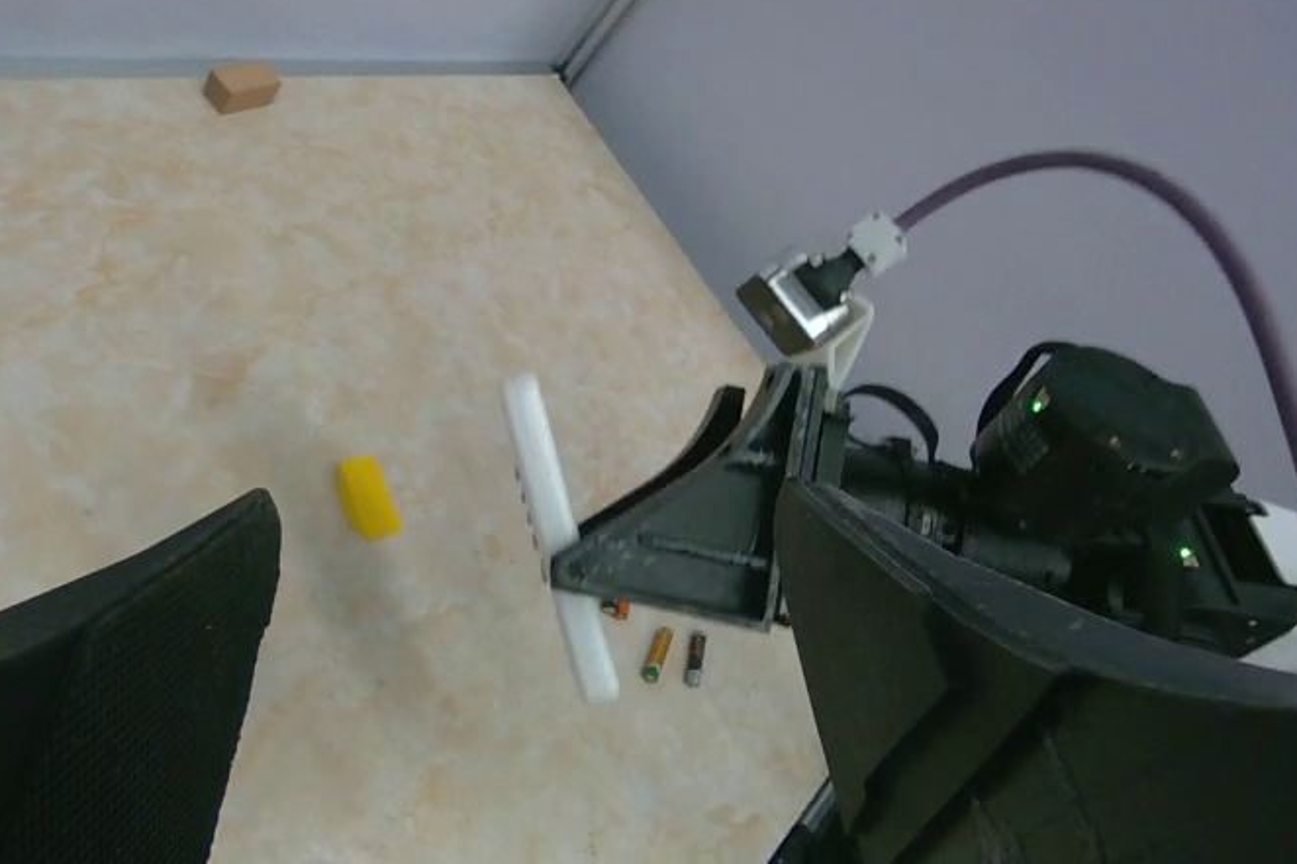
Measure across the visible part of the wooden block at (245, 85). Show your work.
Physical span ≈ 5.7 cm
Edge pixels: (204, 93), (279, 80)
Span in the image = √((279 - 204)² + (93 - 80)²) = 76 px
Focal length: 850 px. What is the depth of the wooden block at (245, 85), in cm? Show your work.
Depth = focal length × physical span / span in the image = 850 × 5.7 / 76 = 63.8 cm
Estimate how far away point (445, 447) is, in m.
0.598
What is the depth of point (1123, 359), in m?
0.307
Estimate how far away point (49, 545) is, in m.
0.426
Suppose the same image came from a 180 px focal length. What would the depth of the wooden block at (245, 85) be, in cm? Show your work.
Depth = focal length × physical span / span in the image = 180 × 5.7 / 76 = 13.5 cm
